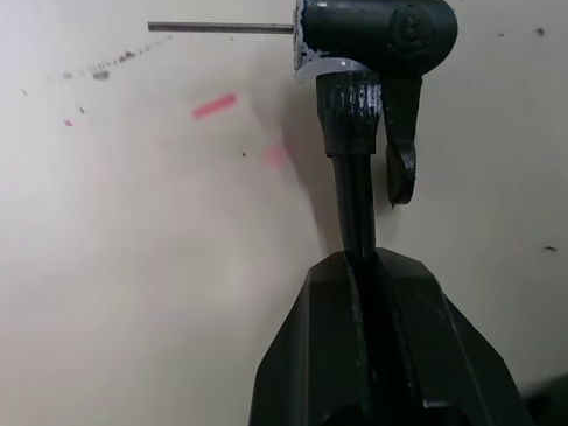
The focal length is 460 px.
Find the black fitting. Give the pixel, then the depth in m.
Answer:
[376, 26], 0.082 m

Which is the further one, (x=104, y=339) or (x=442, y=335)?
(x=104, y=339)

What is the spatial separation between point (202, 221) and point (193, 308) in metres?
0.02

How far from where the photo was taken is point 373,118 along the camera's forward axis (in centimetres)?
8.8

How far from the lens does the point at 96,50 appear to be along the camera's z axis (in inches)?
4.64

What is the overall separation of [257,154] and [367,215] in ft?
0.10

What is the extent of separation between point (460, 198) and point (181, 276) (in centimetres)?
6.6

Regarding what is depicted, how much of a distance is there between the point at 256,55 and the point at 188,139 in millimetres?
25

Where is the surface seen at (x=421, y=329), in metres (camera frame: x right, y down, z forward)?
(0.020, 0.017, 0.066)

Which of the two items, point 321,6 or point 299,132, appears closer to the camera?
point 321,6

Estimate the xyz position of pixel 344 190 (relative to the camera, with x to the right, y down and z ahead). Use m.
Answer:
(0.012, -0.004, 0.091)

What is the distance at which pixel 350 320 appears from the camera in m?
0.07

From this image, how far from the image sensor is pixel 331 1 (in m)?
0.08

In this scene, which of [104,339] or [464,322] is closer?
[464,322]

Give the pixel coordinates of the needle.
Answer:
(217, 26)

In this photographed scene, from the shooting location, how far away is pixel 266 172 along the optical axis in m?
0.11

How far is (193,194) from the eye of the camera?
0.11 meters

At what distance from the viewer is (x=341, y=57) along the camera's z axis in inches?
3.36

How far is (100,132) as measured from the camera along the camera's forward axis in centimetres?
11.6
